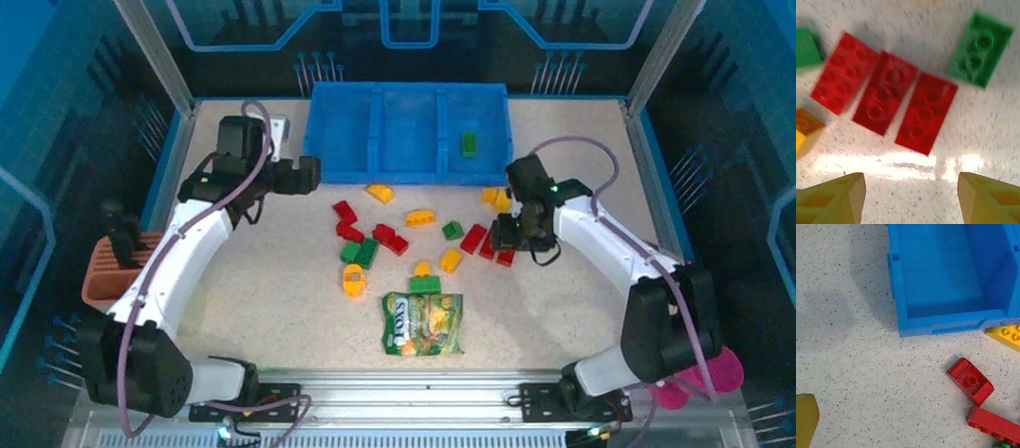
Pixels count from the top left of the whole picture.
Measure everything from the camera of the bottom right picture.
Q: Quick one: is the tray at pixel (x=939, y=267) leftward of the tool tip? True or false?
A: False.
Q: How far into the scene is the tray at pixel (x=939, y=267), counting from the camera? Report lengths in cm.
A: Estimated at 37.5 centimetres.
